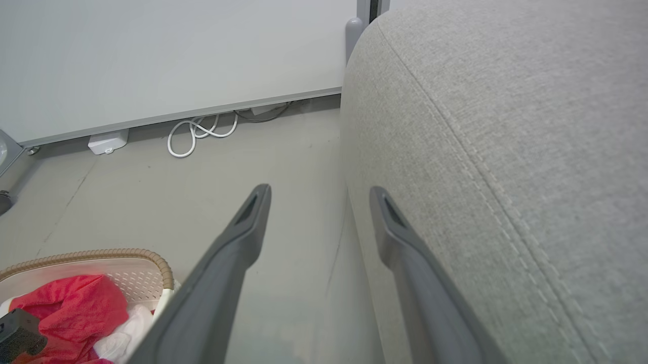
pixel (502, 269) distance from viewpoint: 10 cm
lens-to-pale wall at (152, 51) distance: 53 cm
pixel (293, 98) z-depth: 67 cm
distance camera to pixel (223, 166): 62 cm
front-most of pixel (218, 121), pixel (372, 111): pixel (372, 111)
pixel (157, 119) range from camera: 65 cm
